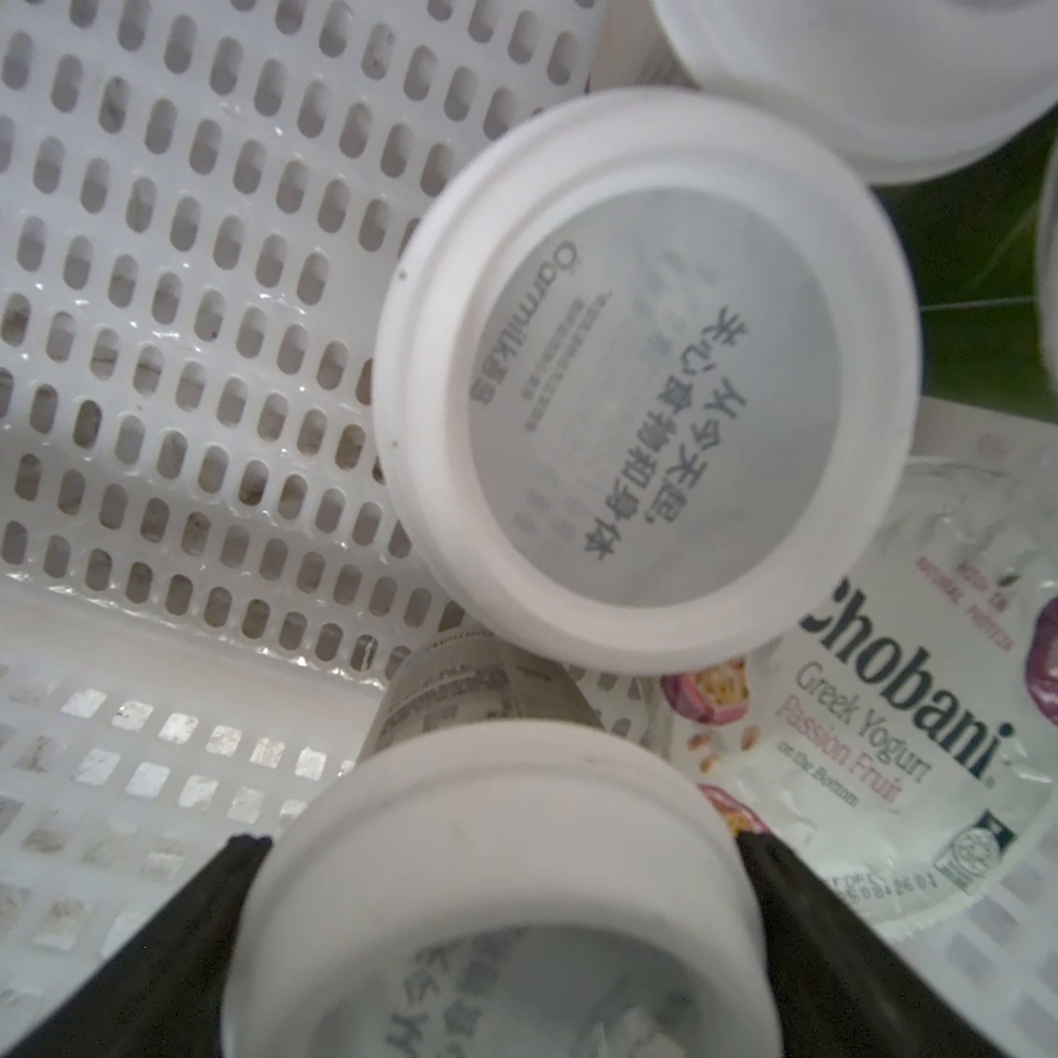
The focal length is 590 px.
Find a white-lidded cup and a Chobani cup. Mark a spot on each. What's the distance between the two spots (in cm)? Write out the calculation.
White-lidded cup: pixel (646, 354), depth ≈ 7.8 cm
Chobani cup: pixel (893, 740), depth ≈ 11.6 cm
Difference in the image plane ≈ 8.3 cm
Depth difference = 11.6 - 7.8 = 3.8 cm
Straight-line distance = √(difference in the image plane² + depth difference²) = √(8.3² + 3.8²) = 9.1 cm
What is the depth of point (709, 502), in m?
0.083
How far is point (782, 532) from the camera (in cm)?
7.9
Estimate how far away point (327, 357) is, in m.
0.141
